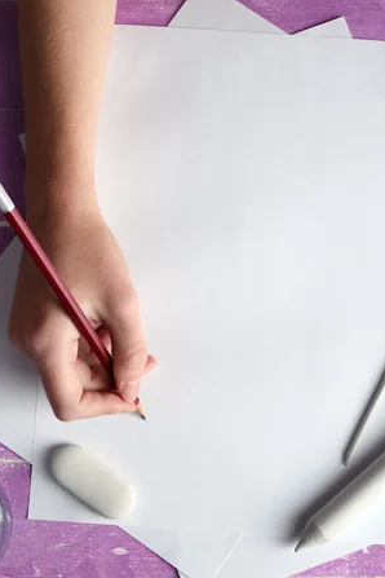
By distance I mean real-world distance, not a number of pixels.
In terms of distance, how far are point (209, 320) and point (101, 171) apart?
0.15 metres

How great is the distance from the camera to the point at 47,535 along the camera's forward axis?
0.63 m

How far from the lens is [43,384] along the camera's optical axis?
0.59 m

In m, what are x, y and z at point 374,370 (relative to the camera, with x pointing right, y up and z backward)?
(0.15, -0.07, -0.61)

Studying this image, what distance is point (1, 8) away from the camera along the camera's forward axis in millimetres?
625

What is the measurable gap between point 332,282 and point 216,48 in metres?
0.21

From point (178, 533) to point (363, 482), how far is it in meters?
0.16

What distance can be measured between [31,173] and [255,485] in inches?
12.2

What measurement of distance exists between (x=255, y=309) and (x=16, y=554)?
0.29m

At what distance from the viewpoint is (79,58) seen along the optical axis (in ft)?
1.91

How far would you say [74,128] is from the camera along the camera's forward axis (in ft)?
1.91

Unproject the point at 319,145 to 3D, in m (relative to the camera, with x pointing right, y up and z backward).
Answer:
(0.10, 0.12, -0.61)

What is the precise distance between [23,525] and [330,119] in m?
0.42

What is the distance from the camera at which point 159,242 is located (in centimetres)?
61

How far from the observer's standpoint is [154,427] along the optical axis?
616 millimetres

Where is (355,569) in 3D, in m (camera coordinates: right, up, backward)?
(0.14, -0.23, -0.62)

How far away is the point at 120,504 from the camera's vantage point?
2.01 feet

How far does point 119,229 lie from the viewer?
61cm
